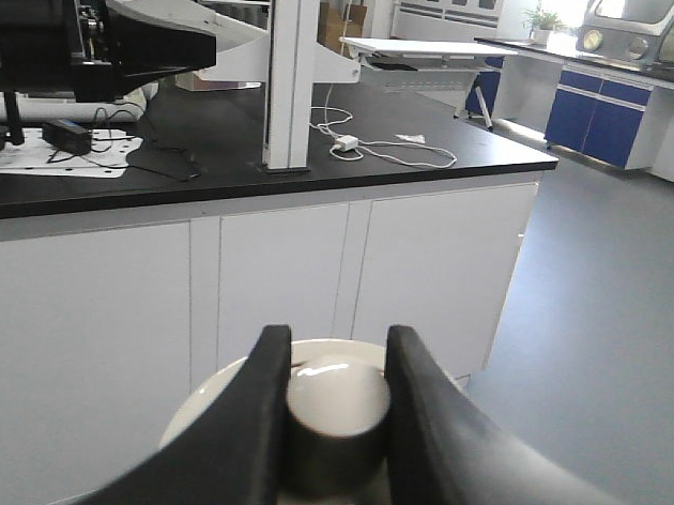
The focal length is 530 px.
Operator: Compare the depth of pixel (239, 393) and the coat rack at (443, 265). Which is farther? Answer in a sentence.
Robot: The camera can't see the coat rack from here.
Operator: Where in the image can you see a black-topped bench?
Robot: (231, 184)
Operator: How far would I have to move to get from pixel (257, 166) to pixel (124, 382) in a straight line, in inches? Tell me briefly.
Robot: About 20.2 inches, straight-line.
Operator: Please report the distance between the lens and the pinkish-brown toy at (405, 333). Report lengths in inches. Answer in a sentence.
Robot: I don't see a pinkish-brown toy.
